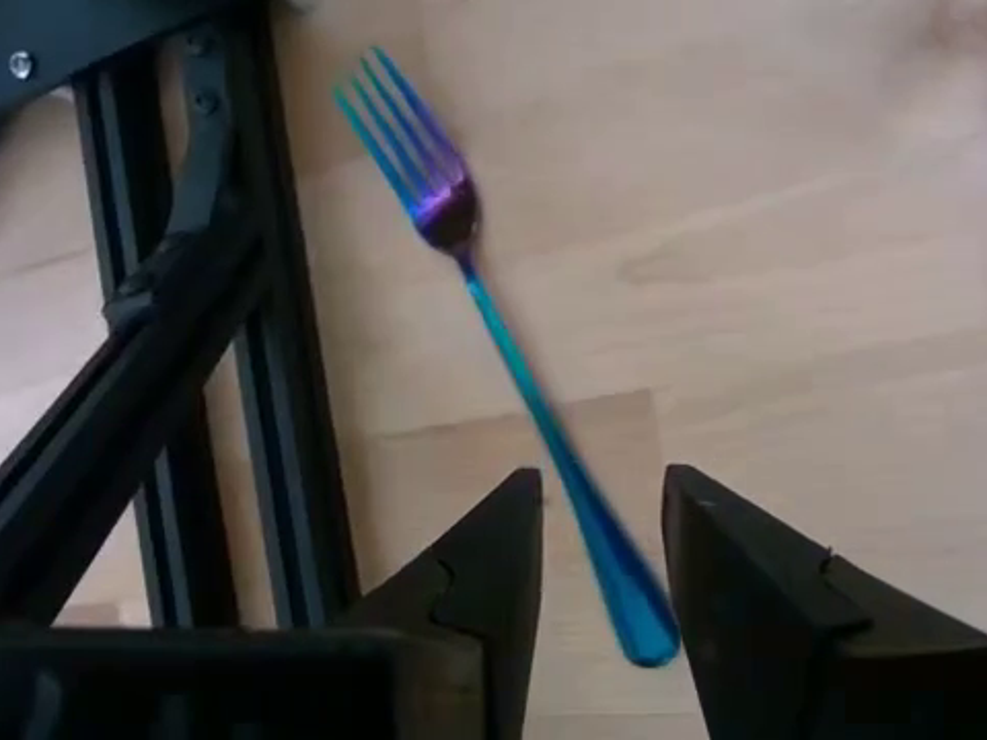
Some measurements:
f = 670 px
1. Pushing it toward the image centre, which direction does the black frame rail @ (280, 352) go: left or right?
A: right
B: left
A
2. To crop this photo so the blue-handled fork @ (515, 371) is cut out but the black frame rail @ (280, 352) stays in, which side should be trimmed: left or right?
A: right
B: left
A
